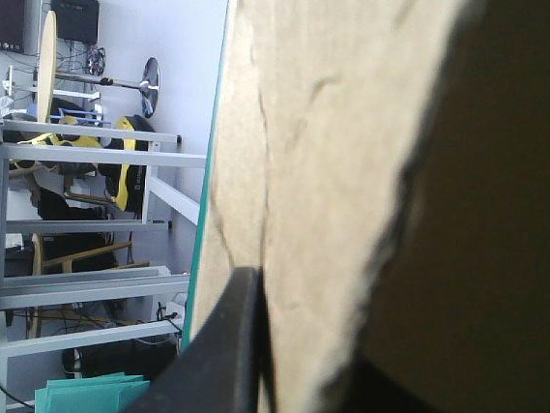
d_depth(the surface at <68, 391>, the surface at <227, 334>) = 1.5 meters
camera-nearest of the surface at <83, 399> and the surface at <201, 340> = the surface at <201, 340>
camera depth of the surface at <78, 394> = 1.7 meters
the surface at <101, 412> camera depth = 1.7 meters
